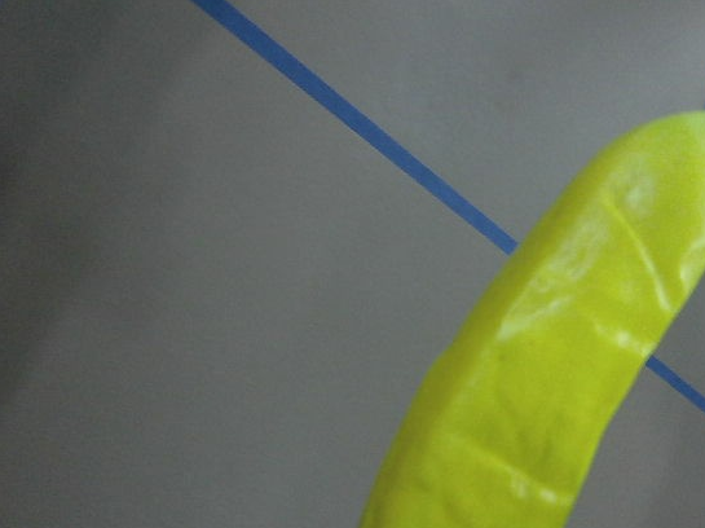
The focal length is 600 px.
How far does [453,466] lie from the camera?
0.144 metres

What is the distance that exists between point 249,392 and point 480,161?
7.07 inches

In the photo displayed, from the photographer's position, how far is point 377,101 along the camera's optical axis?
0.997 ft

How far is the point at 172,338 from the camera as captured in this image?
26.1 centimetres

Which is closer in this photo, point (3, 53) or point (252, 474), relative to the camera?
point (3, 53)

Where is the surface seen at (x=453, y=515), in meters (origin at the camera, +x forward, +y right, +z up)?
(0.143, 0.024, -0.060)

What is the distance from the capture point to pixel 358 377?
0.309 m

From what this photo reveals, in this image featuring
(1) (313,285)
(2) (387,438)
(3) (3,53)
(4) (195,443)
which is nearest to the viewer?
(3) (3,53)

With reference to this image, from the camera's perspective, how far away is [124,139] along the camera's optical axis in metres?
0.246

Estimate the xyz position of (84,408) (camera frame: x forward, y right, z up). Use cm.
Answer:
(24.5, -10.8, -5.8)

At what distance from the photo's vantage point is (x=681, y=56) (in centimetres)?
42.7

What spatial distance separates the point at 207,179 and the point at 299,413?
12.0cm

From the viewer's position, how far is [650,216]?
0.553ft

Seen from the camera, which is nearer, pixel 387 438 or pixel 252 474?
pixel 252 474

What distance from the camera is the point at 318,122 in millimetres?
289

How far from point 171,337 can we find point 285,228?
71 millimetres

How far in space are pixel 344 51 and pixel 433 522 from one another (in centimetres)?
22.5

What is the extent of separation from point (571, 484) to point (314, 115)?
0.653 ft

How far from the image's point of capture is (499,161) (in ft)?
1.140

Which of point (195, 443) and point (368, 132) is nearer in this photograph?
point (195, 443)

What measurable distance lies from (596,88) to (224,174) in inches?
10.05

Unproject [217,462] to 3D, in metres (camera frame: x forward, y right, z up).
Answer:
(0.274, -0.061, -0.090)

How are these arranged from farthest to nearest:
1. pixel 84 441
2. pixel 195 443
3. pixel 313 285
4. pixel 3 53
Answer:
pixel 313 285
pixel 195 443
pixel 84 441
pixel 3 53
